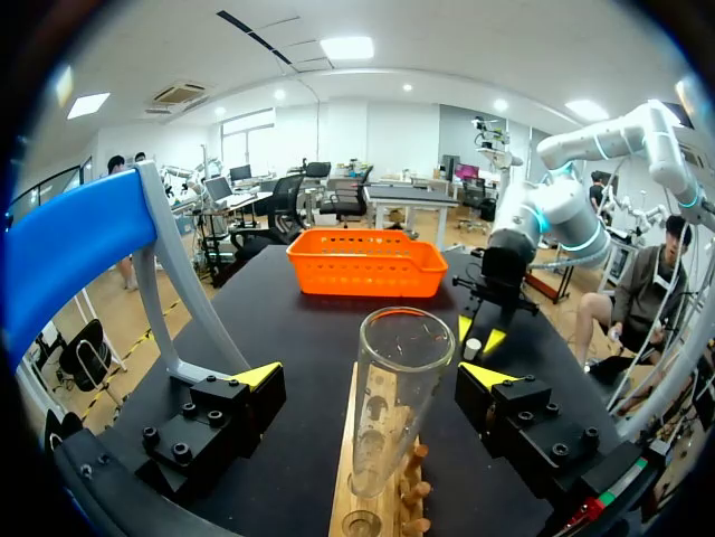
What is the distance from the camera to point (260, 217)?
4.061 m

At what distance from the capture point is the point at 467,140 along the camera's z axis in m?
4.356

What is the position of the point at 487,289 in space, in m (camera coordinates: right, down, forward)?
(0.182, 0.014, 0.332)

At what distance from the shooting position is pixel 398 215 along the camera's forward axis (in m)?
3.517

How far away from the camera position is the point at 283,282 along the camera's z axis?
0.488 metres

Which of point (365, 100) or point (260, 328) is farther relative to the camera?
point (365, 100)

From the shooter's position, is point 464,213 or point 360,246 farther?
point 464,213

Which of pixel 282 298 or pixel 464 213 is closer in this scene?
pixel 282 298

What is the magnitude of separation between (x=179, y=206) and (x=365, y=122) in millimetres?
3853

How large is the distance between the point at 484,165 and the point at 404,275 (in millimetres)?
5597

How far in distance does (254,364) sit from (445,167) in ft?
17.565

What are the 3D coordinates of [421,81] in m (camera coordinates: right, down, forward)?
(0.872, -3.271, 2.811)

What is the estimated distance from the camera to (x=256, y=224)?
2236 millimetres

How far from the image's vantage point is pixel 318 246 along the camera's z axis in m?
0.534

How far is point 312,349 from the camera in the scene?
0.326m

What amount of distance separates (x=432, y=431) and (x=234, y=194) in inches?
95.09

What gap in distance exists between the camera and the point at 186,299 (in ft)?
0.533
